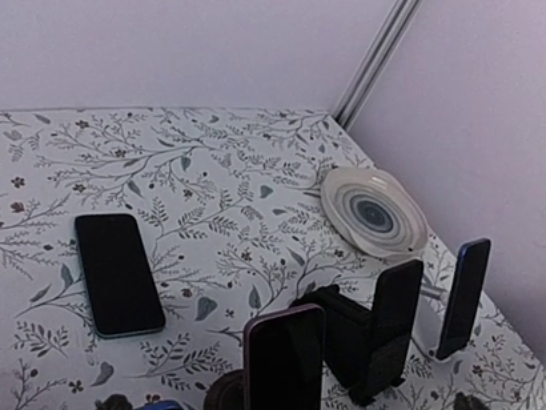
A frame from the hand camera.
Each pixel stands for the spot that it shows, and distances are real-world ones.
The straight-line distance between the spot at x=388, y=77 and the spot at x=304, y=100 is 17 centimetres.
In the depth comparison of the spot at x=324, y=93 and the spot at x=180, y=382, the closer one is the spot at x=180, y=382.
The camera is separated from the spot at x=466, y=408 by 9 centimetres.
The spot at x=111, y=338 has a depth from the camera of 39 centimetres.
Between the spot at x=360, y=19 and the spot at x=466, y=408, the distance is 78 centimetres.
